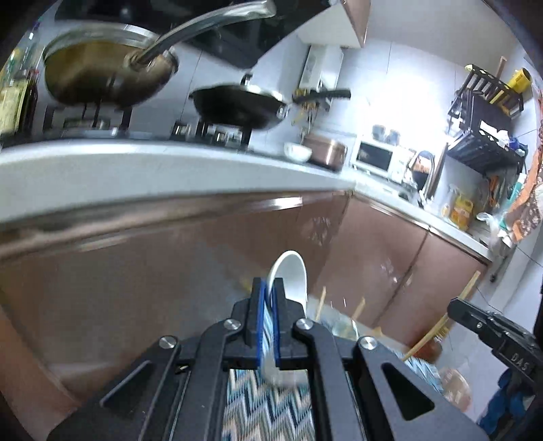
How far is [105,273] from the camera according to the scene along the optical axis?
0.511 feet

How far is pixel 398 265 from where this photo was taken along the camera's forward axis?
0.903m

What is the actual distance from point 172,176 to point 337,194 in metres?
0.693

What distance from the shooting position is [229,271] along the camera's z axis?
354 millimetres

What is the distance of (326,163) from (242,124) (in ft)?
2.929

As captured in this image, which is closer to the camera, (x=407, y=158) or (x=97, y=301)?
(x=97, y=301)

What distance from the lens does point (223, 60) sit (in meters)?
0.673

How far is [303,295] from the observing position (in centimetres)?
14.6

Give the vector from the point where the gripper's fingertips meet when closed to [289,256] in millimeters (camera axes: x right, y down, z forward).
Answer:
(14, -16, 7)

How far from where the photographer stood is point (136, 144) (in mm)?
152

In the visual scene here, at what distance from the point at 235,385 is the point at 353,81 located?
1943 mm

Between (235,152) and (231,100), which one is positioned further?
(231,100)

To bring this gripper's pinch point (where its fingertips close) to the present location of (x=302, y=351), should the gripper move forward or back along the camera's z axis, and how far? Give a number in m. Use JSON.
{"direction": "back", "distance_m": 0.063}

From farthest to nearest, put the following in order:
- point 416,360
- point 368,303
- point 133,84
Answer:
point 368,303
point 416,360
point 133,84

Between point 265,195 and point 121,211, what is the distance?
23.5 centimetres

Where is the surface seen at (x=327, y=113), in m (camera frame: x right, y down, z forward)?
(0.477, -0.934, 1.462)

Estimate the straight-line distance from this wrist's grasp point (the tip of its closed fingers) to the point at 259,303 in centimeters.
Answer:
3.2

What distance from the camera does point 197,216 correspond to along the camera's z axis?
0.239 m

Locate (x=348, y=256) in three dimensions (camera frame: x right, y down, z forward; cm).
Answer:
(42.8, 15.2, 105.5)

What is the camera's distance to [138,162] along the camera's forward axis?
0.144m

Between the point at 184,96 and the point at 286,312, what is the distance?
859 millimetres

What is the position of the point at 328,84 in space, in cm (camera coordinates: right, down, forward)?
(42.3, -103.1, 118.2)

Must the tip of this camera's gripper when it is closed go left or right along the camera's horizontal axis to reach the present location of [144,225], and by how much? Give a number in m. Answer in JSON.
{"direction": "left", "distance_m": 0.123}

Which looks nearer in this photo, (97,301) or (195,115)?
(97,301)

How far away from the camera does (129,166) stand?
13.9 cm

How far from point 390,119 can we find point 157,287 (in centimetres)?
173.1

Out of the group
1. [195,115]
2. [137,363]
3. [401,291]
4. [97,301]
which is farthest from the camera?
[401,291]
